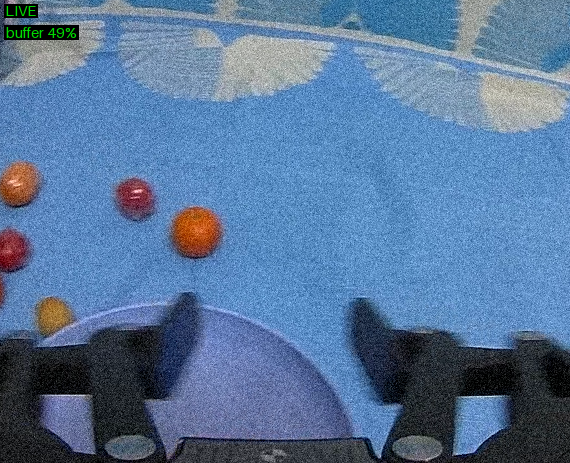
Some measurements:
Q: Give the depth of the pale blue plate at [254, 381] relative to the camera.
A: Close to 27.1 cm.
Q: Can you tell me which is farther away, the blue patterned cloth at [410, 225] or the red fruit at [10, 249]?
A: The blue patterned cloth is further.
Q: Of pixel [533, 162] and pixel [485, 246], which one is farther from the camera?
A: Pixel [533, 162] sits farther back.
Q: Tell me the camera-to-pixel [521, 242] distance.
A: 36.0 cm from the camera.
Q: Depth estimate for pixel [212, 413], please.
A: Estimated at 25.9 cm.
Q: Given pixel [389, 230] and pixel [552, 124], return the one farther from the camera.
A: I think pixel [552, 124].
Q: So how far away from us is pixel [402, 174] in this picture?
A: Close to 41.8 cm.
